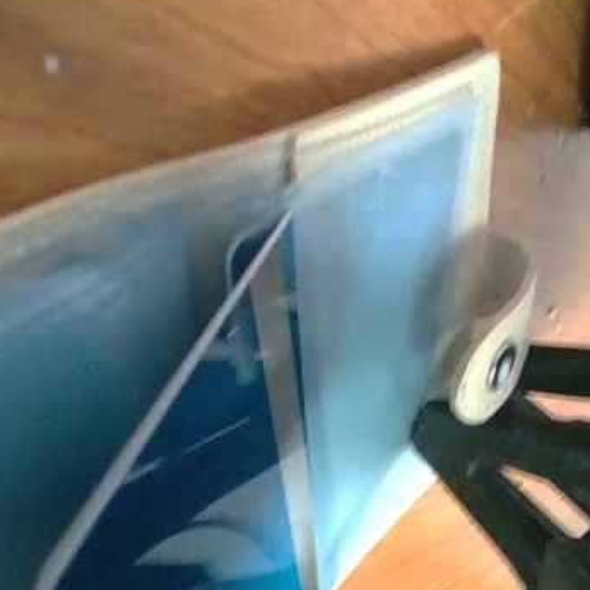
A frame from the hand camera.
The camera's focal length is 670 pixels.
Prompt: Which direction and how far sideways to align the fingertips with the blue card at (177, 589)? Reply in plain English.
Response: 2.5 cm left to line up with the blue card at (177, 589).

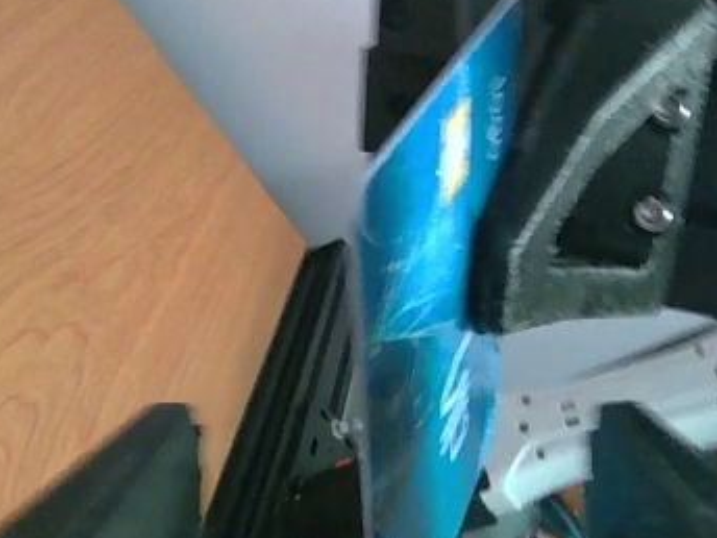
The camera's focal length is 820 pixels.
Prompt: Which direction and how far sideways to align the fingertips with the blue card at (430, 370)? Reply in plain English.
Response: 0.5 cm right to line up with the blue card at (430, 370).

